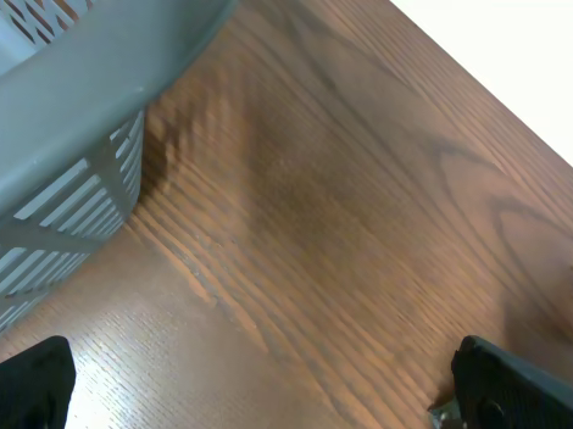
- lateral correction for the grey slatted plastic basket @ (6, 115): Left
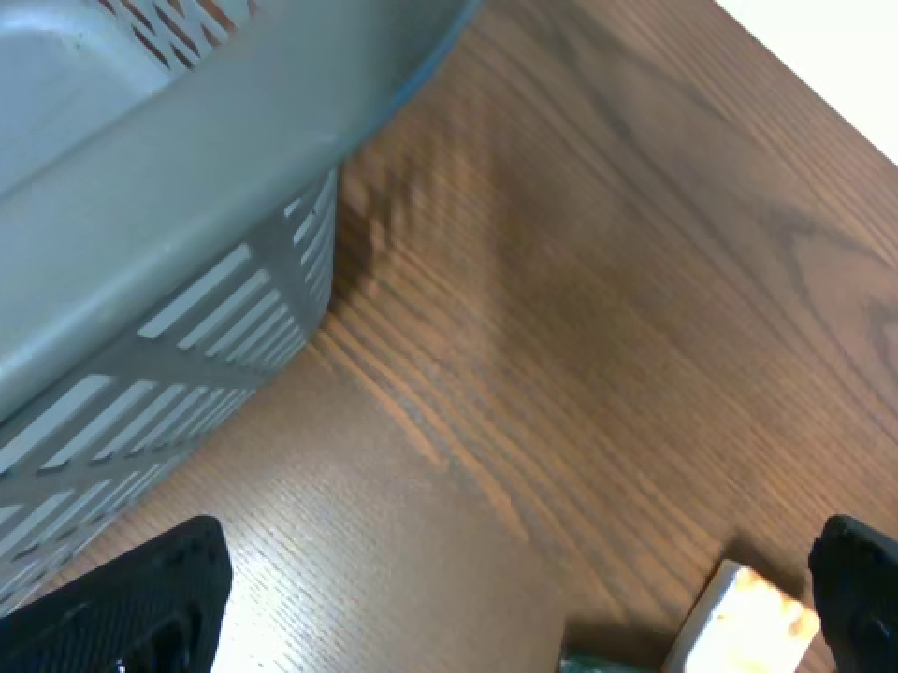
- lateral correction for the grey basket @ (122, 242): Left
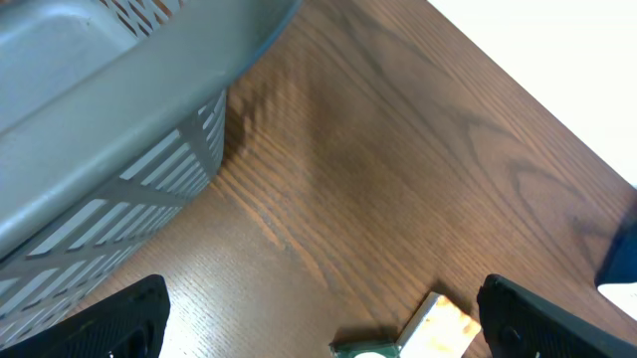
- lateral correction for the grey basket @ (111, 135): Left
